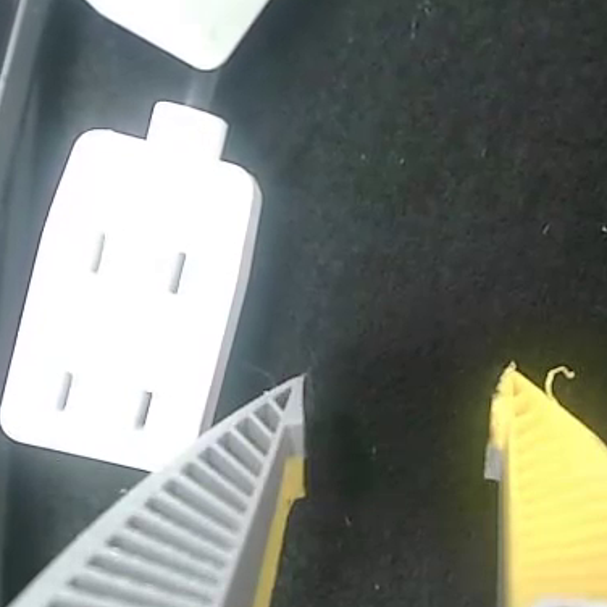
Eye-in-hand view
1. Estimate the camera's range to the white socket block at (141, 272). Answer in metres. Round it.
0.11m from the camera.
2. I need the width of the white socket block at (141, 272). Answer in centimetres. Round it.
3cm
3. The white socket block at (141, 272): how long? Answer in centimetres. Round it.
About 5cm, I think.
